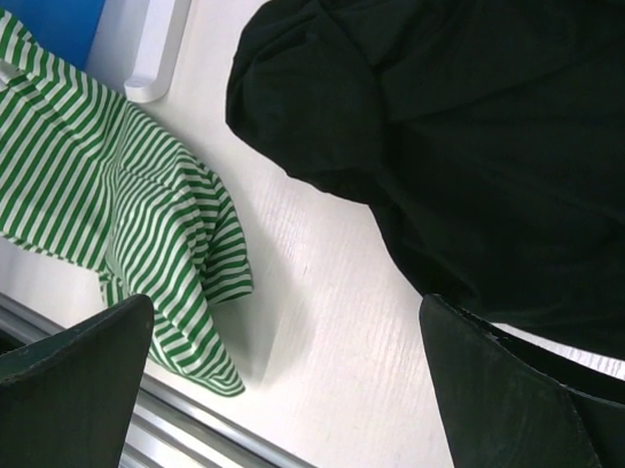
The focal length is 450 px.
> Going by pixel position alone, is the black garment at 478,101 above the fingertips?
yes
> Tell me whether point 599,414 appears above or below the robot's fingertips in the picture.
below
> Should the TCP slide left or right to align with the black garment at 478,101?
right
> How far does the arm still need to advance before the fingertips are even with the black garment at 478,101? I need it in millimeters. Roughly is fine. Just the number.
156
